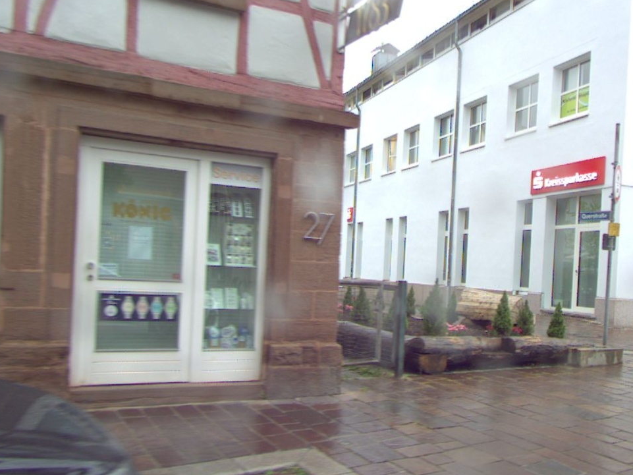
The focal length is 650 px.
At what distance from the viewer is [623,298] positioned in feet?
50.0

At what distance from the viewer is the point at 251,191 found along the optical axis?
22.3 feet

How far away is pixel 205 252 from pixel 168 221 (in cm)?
48

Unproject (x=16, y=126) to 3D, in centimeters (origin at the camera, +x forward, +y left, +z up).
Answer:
(559, 250, 89)

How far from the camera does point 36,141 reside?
5.65 metres

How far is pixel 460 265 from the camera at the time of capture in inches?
885

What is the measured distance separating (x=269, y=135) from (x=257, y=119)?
0.20m

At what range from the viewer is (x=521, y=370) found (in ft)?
27.9

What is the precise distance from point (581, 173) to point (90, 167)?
44.7ft

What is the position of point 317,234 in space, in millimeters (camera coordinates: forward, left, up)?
(6734, -11, 29)

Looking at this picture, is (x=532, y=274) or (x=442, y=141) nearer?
(x=532, y=274)

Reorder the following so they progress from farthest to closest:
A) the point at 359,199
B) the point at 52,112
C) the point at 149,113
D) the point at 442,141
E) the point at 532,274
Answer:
the point at 359,199, the point at 442,141, the point at 532,274, the point at 149,113, the point at 52,112

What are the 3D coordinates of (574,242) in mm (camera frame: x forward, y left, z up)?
(16983, -6845, -127)

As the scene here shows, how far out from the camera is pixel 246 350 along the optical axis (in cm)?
653

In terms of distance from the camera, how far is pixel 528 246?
18264 millimetres

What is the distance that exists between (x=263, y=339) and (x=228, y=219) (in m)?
1.23

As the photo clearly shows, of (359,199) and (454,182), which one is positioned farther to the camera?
(359,199)

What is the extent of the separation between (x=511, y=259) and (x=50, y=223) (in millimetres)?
15761

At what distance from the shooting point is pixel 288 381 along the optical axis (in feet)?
21.4

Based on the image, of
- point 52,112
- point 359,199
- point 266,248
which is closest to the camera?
point 52,112

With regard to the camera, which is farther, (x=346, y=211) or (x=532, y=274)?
(x=346, y=211)

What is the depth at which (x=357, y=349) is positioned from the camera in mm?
8233

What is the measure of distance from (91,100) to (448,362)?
18.3 feet
